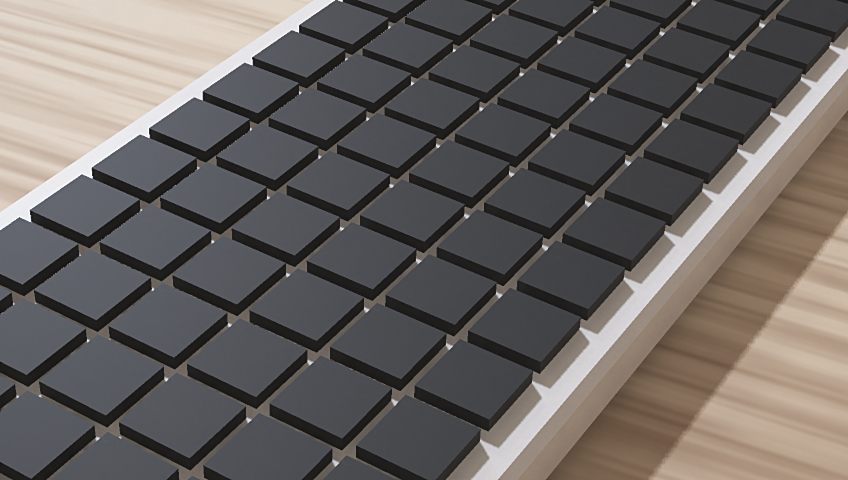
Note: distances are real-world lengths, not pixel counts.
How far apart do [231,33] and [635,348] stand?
163 millimetres

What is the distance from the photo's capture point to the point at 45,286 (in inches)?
12.63

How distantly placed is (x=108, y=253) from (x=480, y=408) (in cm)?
8.7

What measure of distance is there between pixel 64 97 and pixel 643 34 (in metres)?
0.145

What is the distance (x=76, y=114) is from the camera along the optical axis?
40.1 centimetres

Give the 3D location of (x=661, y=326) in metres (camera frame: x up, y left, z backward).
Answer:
(-0.018, -0.048, -0.335)

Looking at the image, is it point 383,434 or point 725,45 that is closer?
point 383,434

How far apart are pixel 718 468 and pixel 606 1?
6.17 inches

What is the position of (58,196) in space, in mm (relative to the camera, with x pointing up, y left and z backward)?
(9, 77, -345)

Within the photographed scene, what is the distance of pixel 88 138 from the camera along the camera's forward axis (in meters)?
0.393

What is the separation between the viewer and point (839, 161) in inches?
15.60

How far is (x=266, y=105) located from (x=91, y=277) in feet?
0.233

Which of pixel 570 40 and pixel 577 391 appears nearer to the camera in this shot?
pixel 577 391

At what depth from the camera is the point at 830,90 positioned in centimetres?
39.6

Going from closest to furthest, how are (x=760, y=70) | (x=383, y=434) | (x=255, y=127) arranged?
1. (x=383, y=434)
2. (x=255, y=127)
3. (x=760, y=70)

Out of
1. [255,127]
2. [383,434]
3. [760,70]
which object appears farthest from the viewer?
[760,70]

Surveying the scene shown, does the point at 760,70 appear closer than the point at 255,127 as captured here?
No

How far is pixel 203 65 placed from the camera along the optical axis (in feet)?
1.382

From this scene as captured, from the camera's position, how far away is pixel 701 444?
31.6 cm

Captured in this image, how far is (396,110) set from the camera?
0.376 meters

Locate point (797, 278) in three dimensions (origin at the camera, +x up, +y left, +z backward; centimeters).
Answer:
(-0.8, -8.2, -35.9)

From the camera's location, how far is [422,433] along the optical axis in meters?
0.292

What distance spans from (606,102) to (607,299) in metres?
0.069
